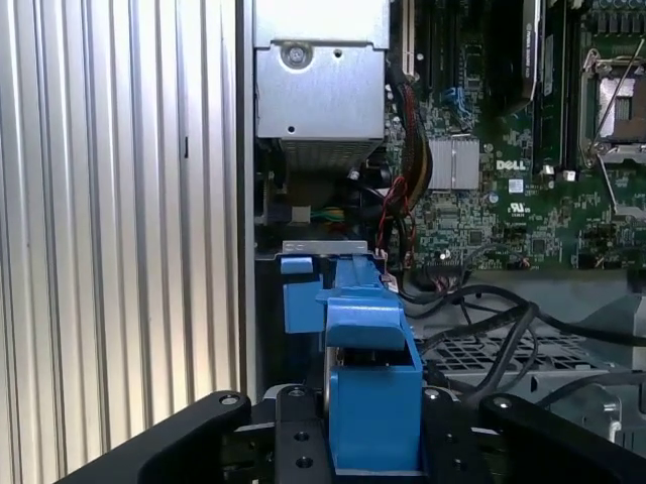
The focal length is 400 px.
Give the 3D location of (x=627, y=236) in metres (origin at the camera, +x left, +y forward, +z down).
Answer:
(-0.276, 0.358, -0.010)

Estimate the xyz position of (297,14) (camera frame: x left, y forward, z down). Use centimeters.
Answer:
(1.2, 19.0, -11.2)

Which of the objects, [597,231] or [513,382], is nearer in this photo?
[513,382]

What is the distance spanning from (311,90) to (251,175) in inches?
1.99

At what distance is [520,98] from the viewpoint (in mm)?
284

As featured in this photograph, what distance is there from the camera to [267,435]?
9.9 cm

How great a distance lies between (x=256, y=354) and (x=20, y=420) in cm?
28.2

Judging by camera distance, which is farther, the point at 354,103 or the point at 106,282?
the point at 106,282

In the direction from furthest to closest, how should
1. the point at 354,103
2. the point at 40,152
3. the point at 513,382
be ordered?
the point at 40,152 → the point at 513,382 → the point at 354,103

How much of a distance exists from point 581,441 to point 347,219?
8.62 inches

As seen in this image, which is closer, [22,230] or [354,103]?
[354,103]

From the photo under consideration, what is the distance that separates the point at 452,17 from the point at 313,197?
193 millimetres

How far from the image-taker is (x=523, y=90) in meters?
0.279

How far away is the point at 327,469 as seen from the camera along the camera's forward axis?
0.077 metres

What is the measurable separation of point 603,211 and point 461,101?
6.48 inches

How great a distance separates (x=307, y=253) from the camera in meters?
0.205

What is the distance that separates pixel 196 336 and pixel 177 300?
0.035 meters

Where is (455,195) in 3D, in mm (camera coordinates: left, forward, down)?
(-116, 347, -45)

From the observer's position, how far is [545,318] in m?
0.352

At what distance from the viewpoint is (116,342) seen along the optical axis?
345mm

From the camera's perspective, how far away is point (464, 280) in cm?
35.9

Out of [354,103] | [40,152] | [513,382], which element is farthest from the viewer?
[40,152]

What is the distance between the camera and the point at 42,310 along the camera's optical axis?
0.339 m
